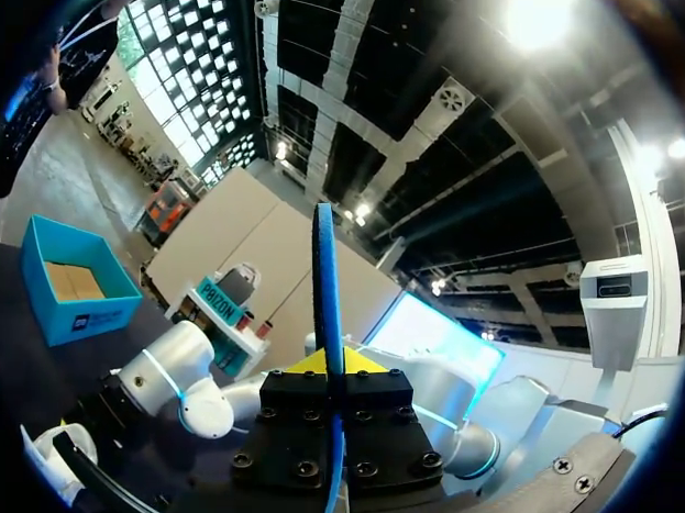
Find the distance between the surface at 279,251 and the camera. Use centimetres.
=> About 220.4 cm.
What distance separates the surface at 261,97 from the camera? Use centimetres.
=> About 678.5 cm.
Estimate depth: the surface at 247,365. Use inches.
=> About 57.4 in.
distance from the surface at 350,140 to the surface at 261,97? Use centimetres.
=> About 400.0 cm.
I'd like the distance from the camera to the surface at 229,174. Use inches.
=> About 95.1 in.
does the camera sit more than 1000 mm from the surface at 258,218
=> Yes.
